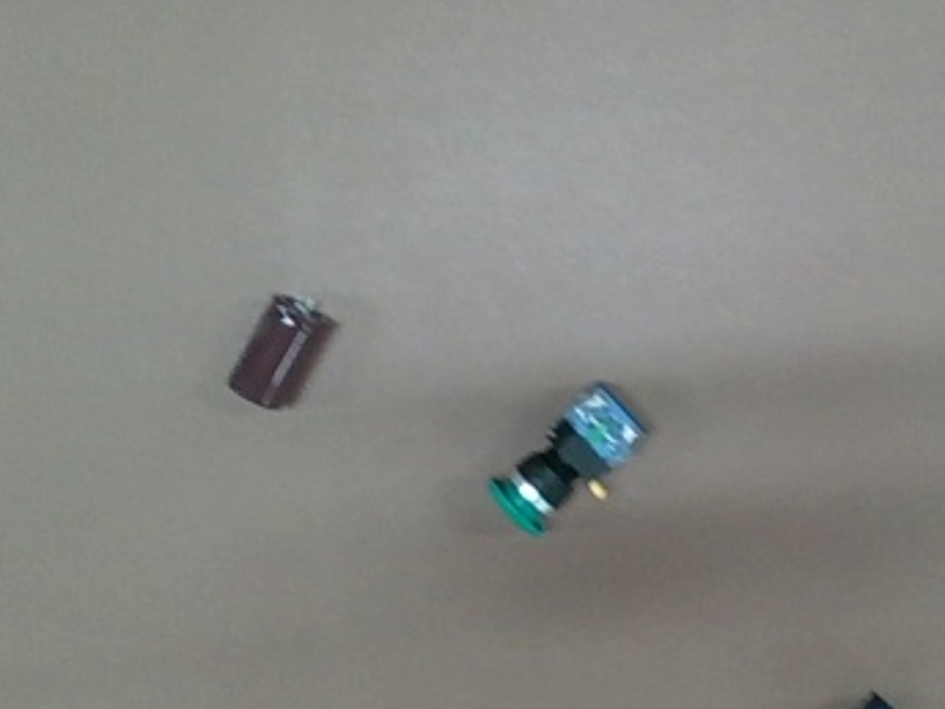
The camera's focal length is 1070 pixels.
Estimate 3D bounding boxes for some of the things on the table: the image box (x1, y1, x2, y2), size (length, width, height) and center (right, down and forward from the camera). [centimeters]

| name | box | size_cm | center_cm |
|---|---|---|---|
| dark brown cylinder | [228, 294, 338, 409] | [5.5, 3.1, 2.5] | [-9.1, -0.2, 54.3] |

